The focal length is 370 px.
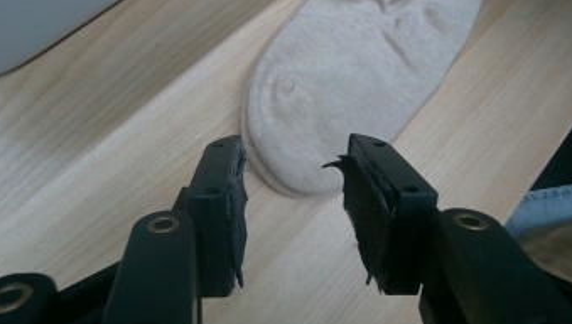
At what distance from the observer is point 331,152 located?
186 millimetres

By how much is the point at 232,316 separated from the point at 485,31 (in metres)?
0.221

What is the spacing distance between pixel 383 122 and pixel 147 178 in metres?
0.123

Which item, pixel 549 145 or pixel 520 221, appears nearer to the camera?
pixel 549 145

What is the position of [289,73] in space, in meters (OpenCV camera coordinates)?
(0.002, -0.045, 0.188)

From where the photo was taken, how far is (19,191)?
14.3 centimetres

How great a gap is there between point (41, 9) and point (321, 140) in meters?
0.129

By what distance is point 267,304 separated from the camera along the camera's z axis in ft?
0.533

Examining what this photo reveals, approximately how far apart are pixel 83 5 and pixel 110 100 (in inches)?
1.55

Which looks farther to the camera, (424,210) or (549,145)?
(549,145)

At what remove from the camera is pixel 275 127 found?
7.10 inches

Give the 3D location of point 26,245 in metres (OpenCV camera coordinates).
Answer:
(-0.104, 0.033, 0.140)

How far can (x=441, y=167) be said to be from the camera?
8.01 inches

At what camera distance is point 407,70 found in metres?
0.209

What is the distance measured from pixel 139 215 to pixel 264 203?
0.183 feet

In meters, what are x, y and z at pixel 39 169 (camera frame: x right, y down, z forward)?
(-0.102, 0.003, 0.147)

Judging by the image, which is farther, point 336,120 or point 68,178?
point 336,120

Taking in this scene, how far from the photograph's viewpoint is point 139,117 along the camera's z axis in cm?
16.3

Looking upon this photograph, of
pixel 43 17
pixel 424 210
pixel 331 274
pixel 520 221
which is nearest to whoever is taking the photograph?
pixel 424 210

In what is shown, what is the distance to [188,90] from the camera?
17.2 centimetres

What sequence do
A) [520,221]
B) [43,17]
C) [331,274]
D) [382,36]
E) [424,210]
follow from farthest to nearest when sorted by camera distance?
1. [520,221]
2. [382,36]
3. [331,274]
4. [43,17]
5. [424,210]

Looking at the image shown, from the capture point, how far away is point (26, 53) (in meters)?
0.145

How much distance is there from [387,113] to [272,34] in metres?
0.074
